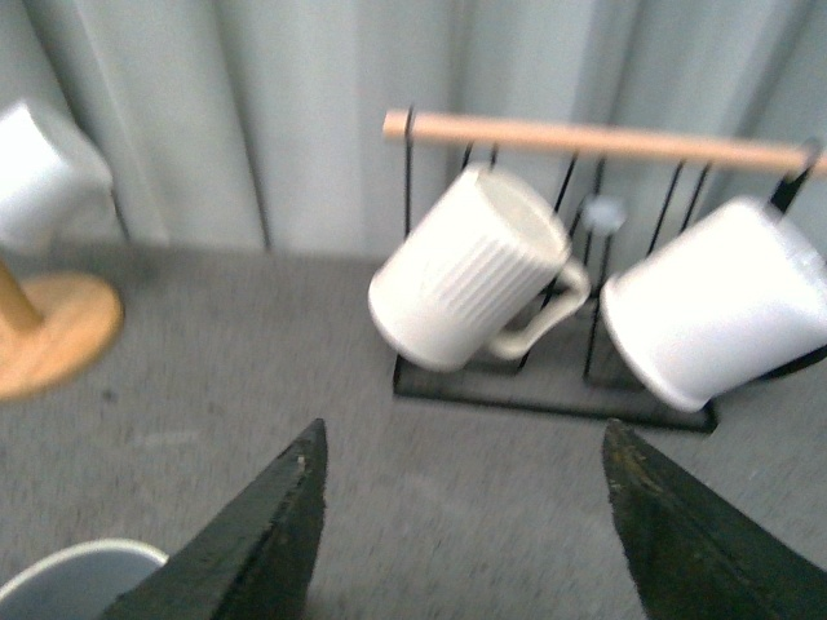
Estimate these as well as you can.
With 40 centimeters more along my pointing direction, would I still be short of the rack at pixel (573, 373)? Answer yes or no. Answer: no
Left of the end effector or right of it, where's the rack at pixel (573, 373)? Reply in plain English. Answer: To reach the rack at pixel (573, 373), the hand has to go right.
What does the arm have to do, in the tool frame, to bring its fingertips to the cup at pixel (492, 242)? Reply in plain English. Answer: Using the gripper's own axes, the move from the fingertips to the cup at pixel (492, 242) is 3.0 centimeters to the right, 2.5 centimeters down and 16.2 centimeters forward.
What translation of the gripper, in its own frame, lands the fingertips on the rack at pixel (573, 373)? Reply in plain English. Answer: The TCP reaches the rack at pixel (573, 373) after a tool-frame translation of 10.8 centimeters to the right, 15.7 centimeters down and 23.2 centimeters forward.
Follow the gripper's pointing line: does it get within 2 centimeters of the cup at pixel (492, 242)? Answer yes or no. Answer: no
